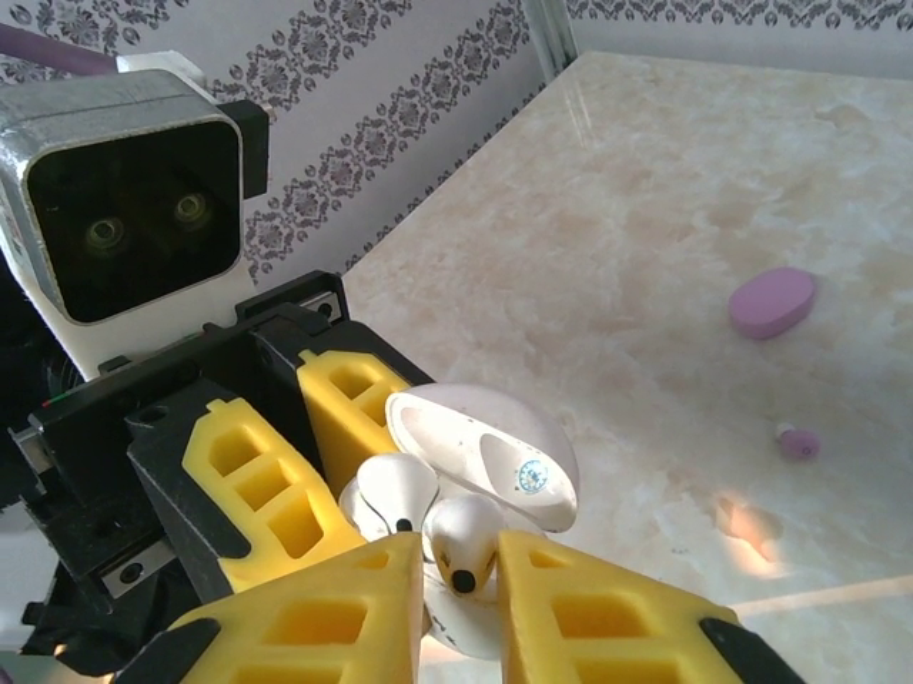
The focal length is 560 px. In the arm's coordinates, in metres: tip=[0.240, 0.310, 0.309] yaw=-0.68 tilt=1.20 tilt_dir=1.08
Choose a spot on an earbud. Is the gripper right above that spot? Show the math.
Earbud: pixel (801, 445)
Spot straight below the gripper: (465, 563)
Gap right in the picture ≈ 0.107 m
Gap up in the picture ≈ 0.149 m
Picture right, in the arm's axes = (cos(yaw), sin(yaw)) = (cos(-0.68), sin(-0.68)) = (0.778, -0.629)
Picture up, in the arm's axes = (-sin(yaw), cos(yaw)) = (0.629, 0.778)
Move = gap right × picture right + gap up × picture up = 0.107 × (0.778, -0.629) + 0.149 × (0.629, 0.778) = (0.177, 0.049) m
Target = tip + move = (0.240, 0.310) + (0.177, 0.049) = (0.417, 0.359) m
Length of the move = √(0.177² + 0.049²) = 0.184 m
Lined up (within 0.02 m)? 0.184 ≥ 0.02, so no
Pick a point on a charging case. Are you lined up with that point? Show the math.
Charging case: pixel (482, 438)
Spot straight below the gripper: (465, 563)
Gap right in the picture ≈ 0.005 m
Gap up in the picture ≈ 0.023 m
Picture right, in the arm's axes = (cos(yaw), sin(yaw)) = (cos(-0.68), sin(-0.68)) = (0.778, -0.629)
Picture up, in the arm's axes = (-sin(yaw), cos(yaw)) = (0.629, 0.778)
Move = gap right × picture right + gap up × picture up = 0.005 × (0.778, -0.629) + 0.023 × (0.629, 0.778) = (0.018, 0.015) m
Target = tip + move = (0.240, 0.310) + (0.018, 0.015) = (0.258, 0.325) m
Length of the move = √(0.018² + 0.015²) = 0.023 m
Lined up (within 0.02 m)? 0.023 ≥ 0.02, so no
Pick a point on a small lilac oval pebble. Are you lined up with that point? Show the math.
Small lilac oval pebble: pixel (772, 302)
Spot straight below the gripper: (465, 563)
Gap right in the picture ≈ 0.126 m
Gap up in the picture ≈ 0.251 m
Picture right, in the arm's axes = (cos(yaw), sin(yaw)) = (cos(-0.68), sin(-0.68)) = (0.778, -0.629)
Picture up, in the arm's axes = (-sin(yaw), cos(yaw)) = (0.629, 0.778)
Move = gap right × picture right + gap up × picture up = 0.126 × (0.778, -0.629) + 0.251 × (0.629, 0.778) = (0.256, 0.116) m
Target = tip + move = (0.240, 0.310) + (0.256, 0.116) = (0.496, 0.426) m
Length of the move = √(0.256² + 0.116²) = 0.281 m
Lined up (within 0.02 m)? 0.281 ≥ 0.02, so no
